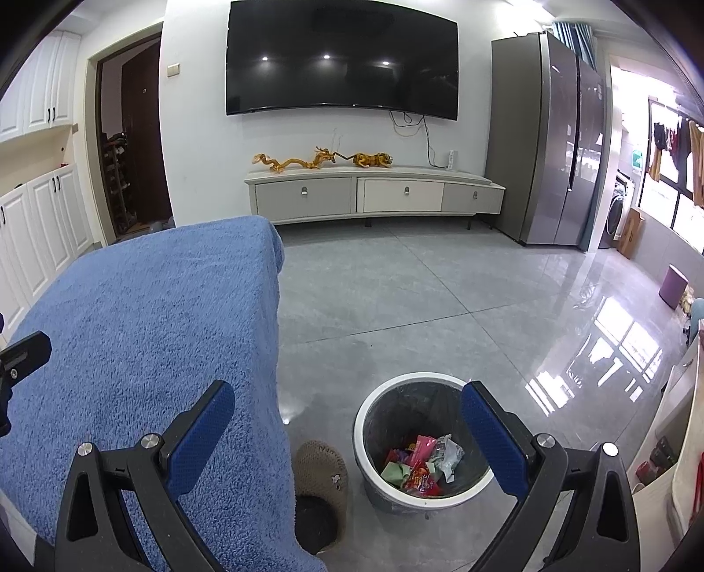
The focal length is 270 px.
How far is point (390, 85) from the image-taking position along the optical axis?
129.5 cm

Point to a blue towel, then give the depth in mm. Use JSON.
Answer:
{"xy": [154, 317], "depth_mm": 268}

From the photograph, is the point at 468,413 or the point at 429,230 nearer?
the point at 468,413

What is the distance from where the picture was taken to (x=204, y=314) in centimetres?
27.4

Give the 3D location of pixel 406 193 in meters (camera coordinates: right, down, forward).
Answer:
(0.372, -0.715, 1.577)

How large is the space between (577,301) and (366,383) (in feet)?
4.447

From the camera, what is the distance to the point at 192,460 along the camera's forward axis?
69mm

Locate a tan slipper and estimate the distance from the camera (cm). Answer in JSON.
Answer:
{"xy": [321, 479], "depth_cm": 46.4}

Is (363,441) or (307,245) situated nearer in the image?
(363,441)

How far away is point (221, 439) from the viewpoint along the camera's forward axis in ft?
0.535

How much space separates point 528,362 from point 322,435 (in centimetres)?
76.6

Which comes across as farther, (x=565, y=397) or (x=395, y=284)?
(x=395, y=284)

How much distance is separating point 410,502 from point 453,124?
2.219 meters

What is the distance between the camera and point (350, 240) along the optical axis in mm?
1598

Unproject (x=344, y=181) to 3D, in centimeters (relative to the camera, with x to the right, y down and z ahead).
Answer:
(-1.8, -72.2, 144.5)

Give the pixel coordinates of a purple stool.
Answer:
[673, 286]

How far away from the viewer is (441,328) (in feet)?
3.181

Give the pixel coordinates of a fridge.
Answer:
(554, 145)

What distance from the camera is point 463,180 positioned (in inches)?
63.81

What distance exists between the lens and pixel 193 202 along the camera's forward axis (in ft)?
4.982

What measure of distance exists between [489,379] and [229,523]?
0.849 meters

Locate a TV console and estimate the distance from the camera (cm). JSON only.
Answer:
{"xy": [374, 193], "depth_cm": 153.4}
